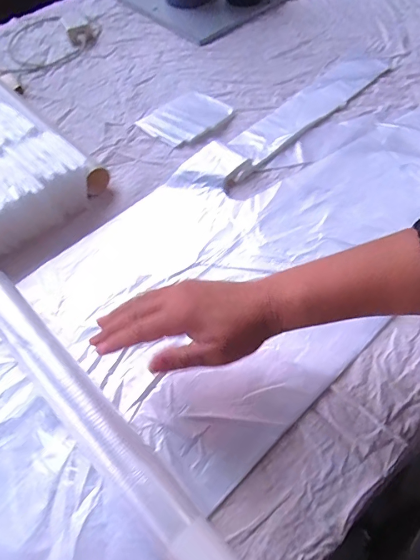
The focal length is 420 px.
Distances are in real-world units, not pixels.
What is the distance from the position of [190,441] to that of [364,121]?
0.471 meters

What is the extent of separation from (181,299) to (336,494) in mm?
202

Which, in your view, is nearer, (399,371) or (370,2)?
(399,371)

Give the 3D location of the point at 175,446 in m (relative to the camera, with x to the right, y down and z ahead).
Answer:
(-0.030, 0.142, 0.357)

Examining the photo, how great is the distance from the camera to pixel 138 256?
0.470 metres

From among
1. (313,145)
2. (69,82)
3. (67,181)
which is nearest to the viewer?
(67,181)

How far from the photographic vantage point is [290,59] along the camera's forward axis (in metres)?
0.681

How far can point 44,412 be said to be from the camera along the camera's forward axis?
376mm

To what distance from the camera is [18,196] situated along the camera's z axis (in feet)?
1.487

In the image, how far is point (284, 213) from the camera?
49.4 centimetres

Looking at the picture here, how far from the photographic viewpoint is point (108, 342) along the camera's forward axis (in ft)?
1.071

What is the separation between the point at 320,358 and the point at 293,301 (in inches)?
4.38

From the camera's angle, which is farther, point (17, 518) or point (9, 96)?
point (9, 96)

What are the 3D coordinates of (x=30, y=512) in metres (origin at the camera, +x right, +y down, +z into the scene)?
(-0.144, 0.187, 0.334)

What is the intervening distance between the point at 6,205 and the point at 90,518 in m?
0.320

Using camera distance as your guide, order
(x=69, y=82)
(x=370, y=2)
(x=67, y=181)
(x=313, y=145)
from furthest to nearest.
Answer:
(x=370, y=2) → (x=69, y=82) → (x=313, y=145) → (x=67, y=181)

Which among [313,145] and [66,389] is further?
[313,145]

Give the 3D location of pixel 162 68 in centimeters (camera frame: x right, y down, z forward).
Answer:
(-7.8, -34.9, 68.8)

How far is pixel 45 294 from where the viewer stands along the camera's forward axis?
447 mm

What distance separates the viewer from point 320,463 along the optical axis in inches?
13.64

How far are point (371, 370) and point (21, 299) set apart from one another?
345mm

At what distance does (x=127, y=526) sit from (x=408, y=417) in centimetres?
25.2

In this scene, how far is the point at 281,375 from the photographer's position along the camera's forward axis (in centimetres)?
38.6
